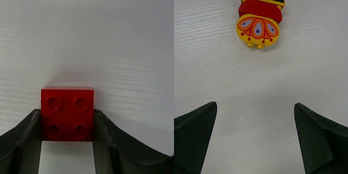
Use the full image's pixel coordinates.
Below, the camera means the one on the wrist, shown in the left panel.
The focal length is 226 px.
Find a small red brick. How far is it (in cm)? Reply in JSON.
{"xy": [67, 112], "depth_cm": 13.2}
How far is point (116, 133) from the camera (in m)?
0.10
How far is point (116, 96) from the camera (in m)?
0.15
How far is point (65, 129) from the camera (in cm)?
13.2
